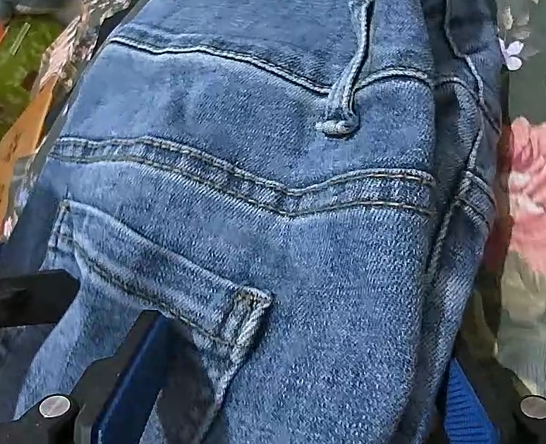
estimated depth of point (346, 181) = 4.2 in
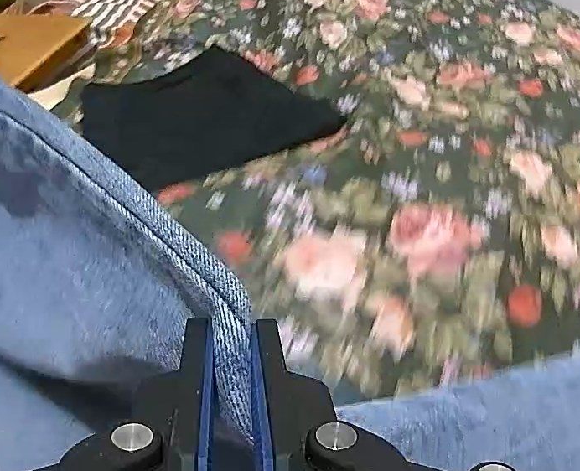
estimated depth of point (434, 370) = 11.4 in
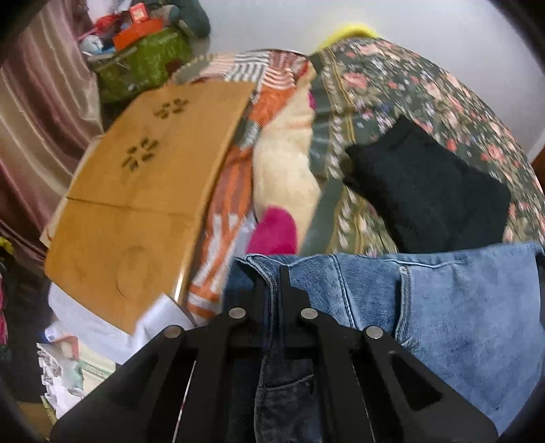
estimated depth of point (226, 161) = 13.1 in
